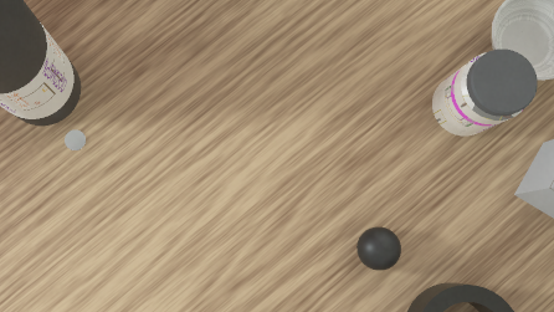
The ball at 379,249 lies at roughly 703 mm from the camera.
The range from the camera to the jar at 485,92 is 665 mm.
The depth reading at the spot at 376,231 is 714 mm.
